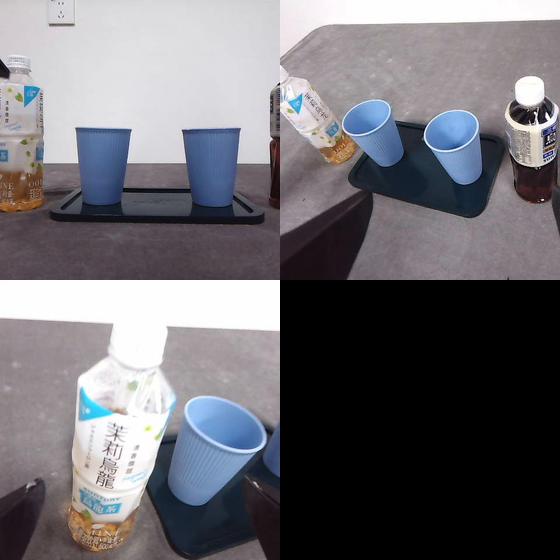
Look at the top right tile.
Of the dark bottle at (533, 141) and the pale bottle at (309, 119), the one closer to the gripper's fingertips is the dark bottle.
